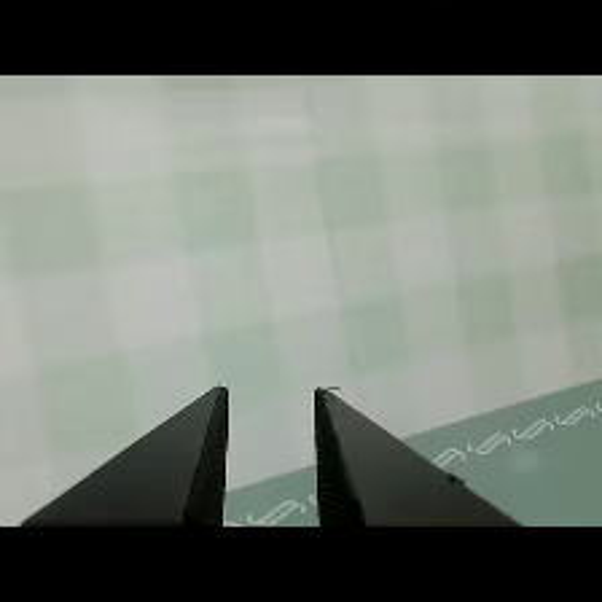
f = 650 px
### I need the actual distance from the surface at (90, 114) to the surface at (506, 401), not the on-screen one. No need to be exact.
28 centimeters

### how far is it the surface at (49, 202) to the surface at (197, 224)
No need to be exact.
7 centimeters

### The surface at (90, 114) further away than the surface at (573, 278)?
No

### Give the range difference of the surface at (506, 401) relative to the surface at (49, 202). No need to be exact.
10 centimeters

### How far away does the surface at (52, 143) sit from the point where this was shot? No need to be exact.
29 centimeters

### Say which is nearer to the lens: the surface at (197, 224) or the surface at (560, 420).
The surface at (197, 224)

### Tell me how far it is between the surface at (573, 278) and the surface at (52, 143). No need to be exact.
32 centimeters

